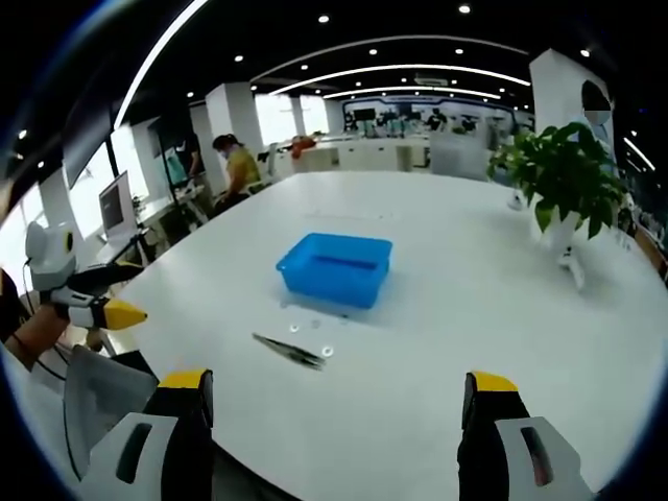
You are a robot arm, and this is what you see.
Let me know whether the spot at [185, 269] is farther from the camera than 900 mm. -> no
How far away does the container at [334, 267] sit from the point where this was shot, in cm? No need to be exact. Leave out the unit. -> 41
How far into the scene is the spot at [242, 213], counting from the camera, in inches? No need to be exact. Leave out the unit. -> 31
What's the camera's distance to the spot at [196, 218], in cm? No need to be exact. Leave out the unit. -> 213
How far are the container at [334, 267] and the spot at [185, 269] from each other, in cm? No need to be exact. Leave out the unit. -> 42
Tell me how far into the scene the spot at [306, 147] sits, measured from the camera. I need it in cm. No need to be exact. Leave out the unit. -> 296
